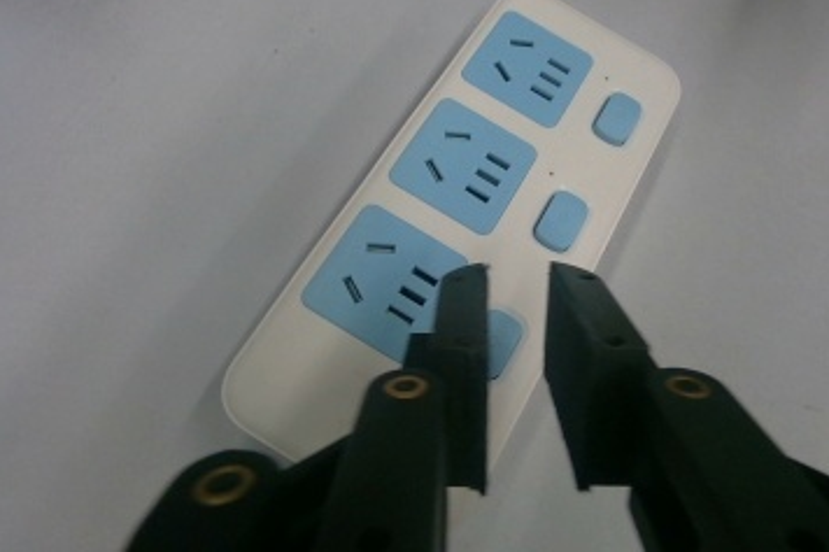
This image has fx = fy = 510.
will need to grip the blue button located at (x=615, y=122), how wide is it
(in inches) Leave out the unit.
0.5
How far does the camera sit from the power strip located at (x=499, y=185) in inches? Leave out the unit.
5.9
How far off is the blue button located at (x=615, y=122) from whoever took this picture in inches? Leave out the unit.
6.3
